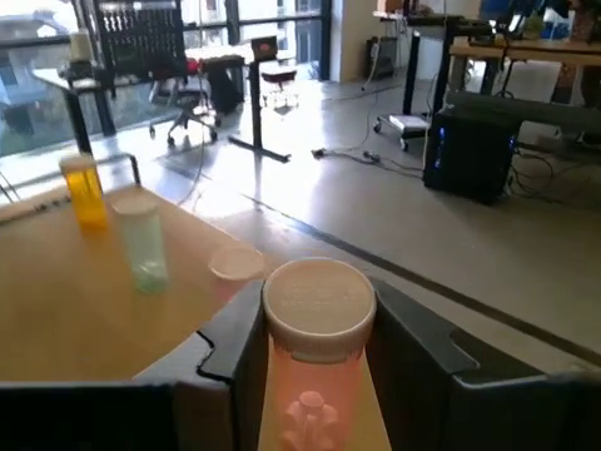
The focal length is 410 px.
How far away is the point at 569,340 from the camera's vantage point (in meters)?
1.566

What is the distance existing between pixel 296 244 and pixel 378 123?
2.050 metres

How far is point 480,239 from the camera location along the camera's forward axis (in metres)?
2.168

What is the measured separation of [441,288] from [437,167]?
3.546ft

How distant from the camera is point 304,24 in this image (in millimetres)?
4788

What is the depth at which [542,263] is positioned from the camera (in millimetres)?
1992

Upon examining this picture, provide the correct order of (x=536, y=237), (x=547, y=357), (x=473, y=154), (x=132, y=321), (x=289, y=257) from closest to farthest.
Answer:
(x=132, y=321), (x=547, y=357), (x=289, y=257), (x=536, y=237), (x=473, y=154)

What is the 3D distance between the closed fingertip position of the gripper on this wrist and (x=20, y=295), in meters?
0.249

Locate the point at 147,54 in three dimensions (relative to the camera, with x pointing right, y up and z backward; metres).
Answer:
(-0.807, 0.898, -2.085)

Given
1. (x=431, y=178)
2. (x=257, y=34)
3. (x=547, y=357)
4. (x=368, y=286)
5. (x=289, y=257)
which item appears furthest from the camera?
(x=257, y=34)

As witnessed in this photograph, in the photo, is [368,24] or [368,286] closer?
[368,286]

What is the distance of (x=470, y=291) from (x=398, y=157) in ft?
5.167

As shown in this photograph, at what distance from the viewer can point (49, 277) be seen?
0.917 feet

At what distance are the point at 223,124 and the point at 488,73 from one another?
2.234m

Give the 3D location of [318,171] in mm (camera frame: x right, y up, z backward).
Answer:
(127, 392, -2938)

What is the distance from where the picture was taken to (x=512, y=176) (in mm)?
2743

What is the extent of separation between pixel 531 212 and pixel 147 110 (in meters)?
3.153

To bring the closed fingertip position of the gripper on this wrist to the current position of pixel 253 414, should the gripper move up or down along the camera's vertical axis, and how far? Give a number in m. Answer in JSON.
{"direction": "down", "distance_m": 0.018}

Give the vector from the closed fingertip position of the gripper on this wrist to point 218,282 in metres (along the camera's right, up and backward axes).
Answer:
(-0.043, -0.008, -0.077)

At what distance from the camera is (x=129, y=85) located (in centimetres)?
209.2

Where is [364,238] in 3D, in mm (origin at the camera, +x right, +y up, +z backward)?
(337, -69, -2163)

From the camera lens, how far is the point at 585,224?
2.340 m

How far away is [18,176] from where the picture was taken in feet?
9.499

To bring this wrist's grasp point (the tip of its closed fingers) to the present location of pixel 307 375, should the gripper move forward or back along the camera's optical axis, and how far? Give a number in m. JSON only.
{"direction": "back", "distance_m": 0.021}

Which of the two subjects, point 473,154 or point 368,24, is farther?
point 368,24

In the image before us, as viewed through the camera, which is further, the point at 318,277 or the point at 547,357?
the point at 547,357

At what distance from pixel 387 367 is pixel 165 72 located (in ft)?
7.892
